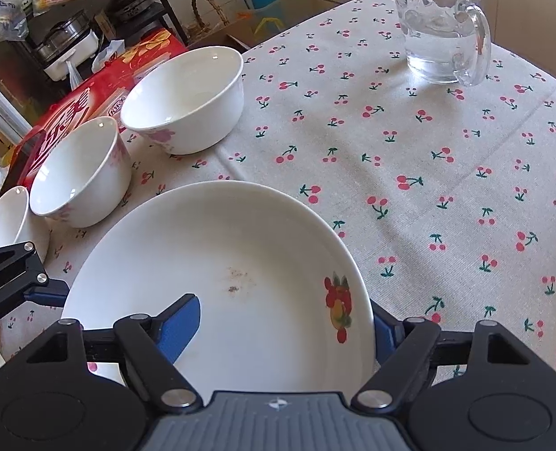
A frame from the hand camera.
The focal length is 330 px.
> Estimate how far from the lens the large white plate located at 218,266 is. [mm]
170 mm
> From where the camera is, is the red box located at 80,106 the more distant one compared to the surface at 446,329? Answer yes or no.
Yes
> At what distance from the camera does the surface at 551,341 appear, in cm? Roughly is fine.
13 cm
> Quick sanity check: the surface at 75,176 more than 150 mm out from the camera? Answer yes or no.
Yes
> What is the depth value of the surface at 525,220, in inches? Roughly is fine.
7 in
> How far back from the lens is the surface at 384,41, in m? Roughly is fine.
0.29 m
